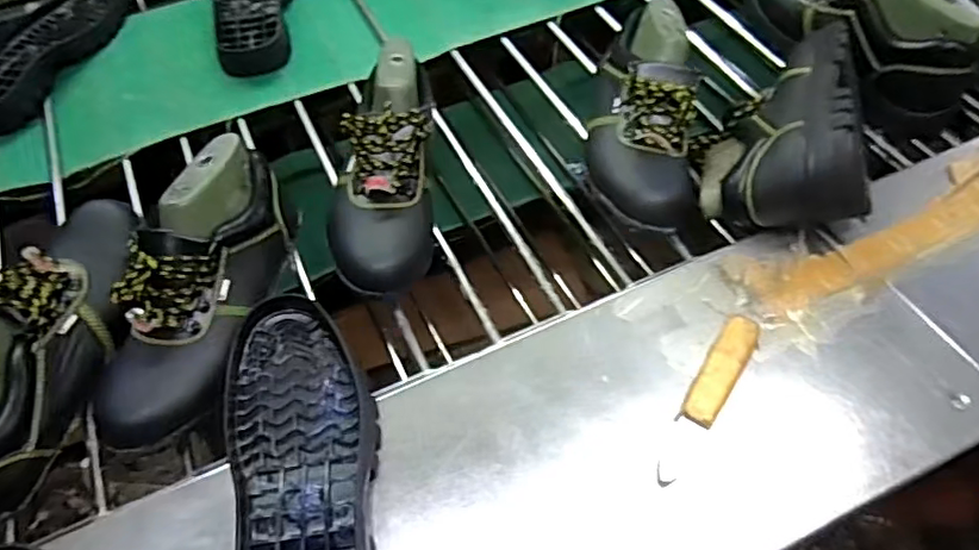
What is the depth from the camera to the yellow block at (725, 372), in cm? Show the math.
Opposite edges: (750, 317), (691, 422)
True size parallel to the image plane ≈ 9.6 cm
Apparent size = sqrt((750 - 691)^2 + (422 - 317)^2) = 120 px
Focal length ≈ 670 px
Distance = focal length * true size / apparent size = 670 * 9.6 / 120 = 53.6 cm
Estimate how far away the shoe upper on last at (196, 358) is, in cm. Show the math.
Opposite edges: (261, 155), (108, 447)
True size parallel to the image plane ≈ 28.4 cm
Apparent size = sqrt((261 - 108)^2 + (447 - 155)^2) = 330 px
Distance = focal length * true size / apparent size = 670 * 28.4 / 330 = 57.7 cm
